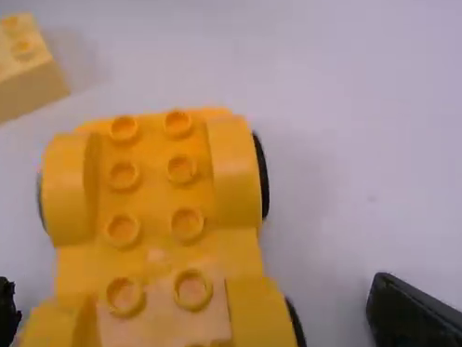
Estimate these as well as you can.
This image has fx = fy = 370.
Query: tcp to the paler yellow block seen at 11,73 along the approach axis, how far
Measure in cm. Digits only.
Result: 6.7
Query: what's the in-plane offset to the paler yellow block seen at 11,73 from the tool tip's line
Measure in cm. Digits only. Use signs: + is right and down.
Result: -6.8, -4.3
